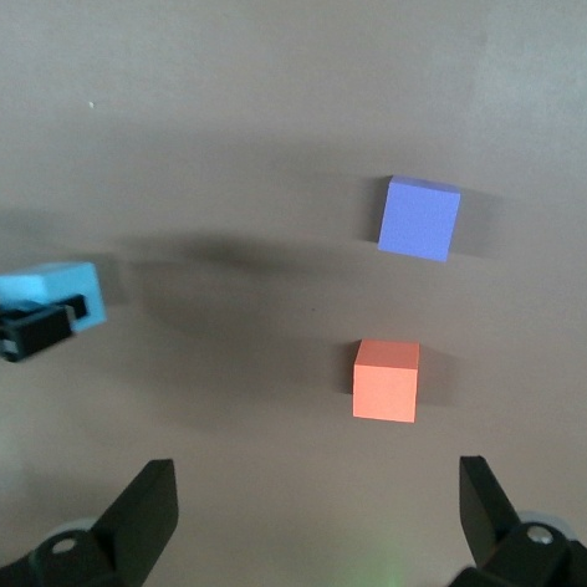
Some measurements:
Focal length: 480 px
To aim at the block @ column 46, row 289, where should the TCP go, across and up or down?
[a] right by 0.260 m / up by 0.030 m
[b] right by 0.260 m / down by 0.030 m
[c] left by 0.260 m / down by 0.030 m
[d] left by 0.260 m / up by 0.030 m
d
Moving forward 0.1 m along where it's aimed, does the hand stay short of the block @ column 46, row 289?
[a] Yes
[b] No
a
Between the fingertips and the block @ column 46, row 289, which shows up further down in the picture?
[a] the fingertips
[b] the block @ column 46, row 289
a
